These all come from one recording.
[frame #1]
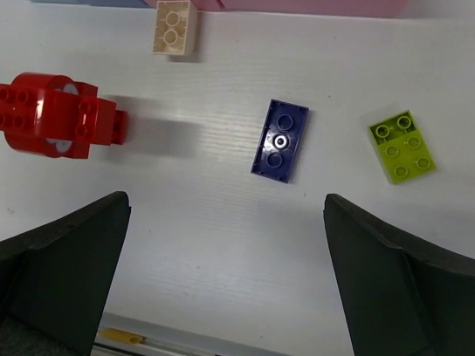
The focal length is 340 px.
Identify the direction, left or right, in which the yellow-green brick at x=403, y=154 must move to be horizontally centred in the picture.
Left.

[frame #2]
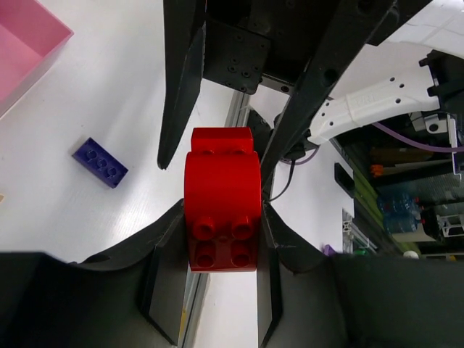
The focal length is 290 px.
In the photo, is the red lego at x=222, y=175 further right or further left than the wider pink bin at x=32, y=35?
Right.

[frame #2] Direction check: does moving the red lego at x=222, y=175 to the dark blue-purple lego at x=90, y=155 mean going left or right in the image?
Left.

